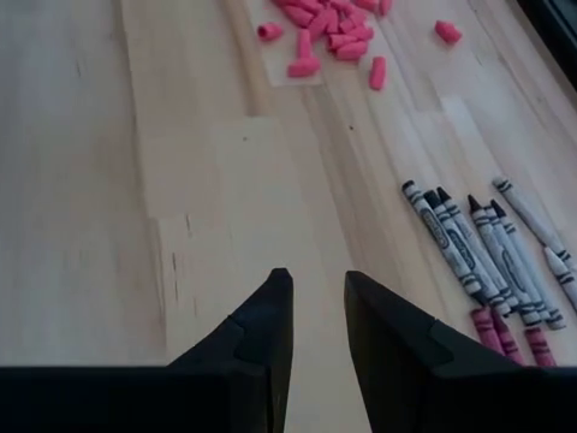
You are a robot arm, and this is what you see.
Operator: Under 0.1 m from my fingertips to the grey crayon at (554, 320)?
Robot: No.
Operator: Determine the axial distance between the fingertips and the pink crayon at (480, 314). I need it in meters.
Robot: 0.10 m.
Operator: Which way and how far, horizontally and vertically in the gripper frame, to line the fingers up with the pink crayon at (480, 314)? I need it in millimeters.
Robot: 106 mm right, 81 mm down.
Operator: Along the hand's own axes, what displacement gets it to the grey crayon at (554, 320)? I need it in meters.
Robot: 0.16 m right, 0.09 m down, 0.11 m forward.
